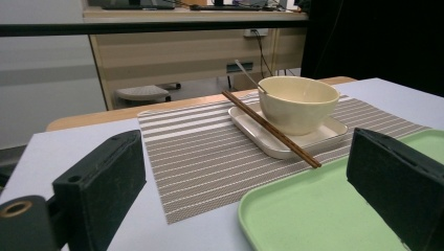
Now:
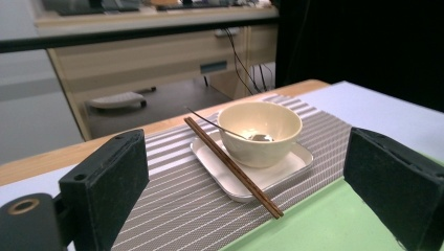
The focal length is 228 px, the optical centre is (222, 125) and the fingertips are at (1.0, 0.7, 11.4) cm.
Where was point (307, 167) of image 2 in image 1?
[342, 136]
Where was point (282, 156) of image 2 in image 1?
[318, 122]
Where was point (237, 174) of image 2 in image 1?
[275, 133]
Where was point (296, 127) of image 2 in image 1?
[334, 96]
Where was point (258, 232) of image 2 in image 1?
[296, 179]
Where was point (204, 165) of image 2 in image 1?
[243, 127]
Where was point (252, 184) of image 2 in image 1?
[290, 142]
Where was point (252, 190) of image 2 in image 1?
[291, 146]
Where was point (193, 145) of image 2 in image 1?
[231, 112]
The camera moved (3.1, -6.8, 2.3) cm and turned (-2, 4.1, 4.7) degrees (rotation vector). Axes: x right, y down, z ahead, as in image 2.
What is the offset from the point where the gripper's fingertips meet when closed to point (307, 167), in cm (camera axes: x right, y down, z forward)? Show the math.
In image 1: (342, 136)
Lens distortion: small
Corrected for the turn = (342, 136) rotated by (2, -4.1, -4.7) degrees = (322, 119)
Disparity in y = 119 − 167 = -48 px
Pixels from centre = 119 − 125 = -6 px
Depth = (focal length × move down − pixels from centre × move ahead) / disparity = (228 × (-6.8) − (-6) × 2.3) / (-48) = (-1550.4 − (-13.8)) / (-48) = -1536.6 / (-48) = 32.0 cm
Right of the camera = (x − centre x) × depth / focal length = (307 − 222) × 32.0 / 228 = 11.9 cm
Down from the camera = (y − centre y) × depth / focal length = (167 − 125) × 32.0 / 228 = 5.9 cm
From the fingertips = (right, down, depth) − fingertips = (11.9, 5.9, 32.0) − (1.0, 0.7, 11.4) = (10.9, 5.2, 20.6) cm
Would the fingertips close on that exact spot? no
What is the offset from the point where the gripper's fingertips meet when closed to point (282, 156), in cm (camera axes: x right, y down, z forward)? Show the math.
In image 1: (318, 122)
Lens distortion: small
Corrected for the turn = (318, 122) rotated by (2, -4.1, -4.7) degrees = (299, 107)
Disparity in y = 107 − 156 = -49 px
Pixels from centre = 107 − 125 = -18 px
Depth = (focal length × move down − pixels from centre × move ahead) / disparity = (228 × (-6.8) − (-18) × 2.3) / (-49) = (-1550.4 − (-41.4)) / (-49) = -1509 / (-49) = 30.8 cm
Right of the camera = (x − centre x) × depth / focal length = (282 − 222) × 30.8 / 228 = 8.1 cm
Down from the camera = (y − centre y) × depth / focal length = (156 − 125) × 30.8 / 228 = 4.2 cm
From the fingertips = (right, down, depth) − fingertips = (8.1, 4.2, 30.8) − (1.0, 0.7, 11.4) = (7.1, 3.5, 19.4) cm
Would the fingertips close on that exact spot? no
